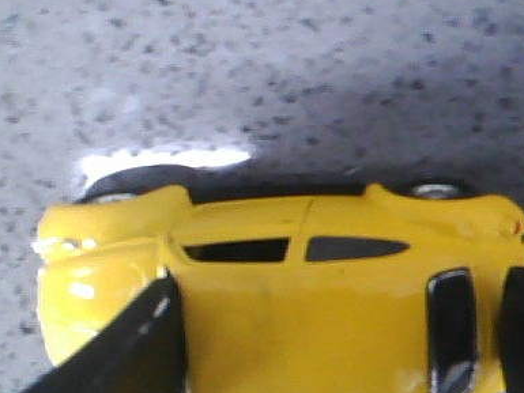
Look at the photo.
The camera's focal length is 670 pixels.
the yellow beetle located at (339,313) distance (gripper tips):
5 mm
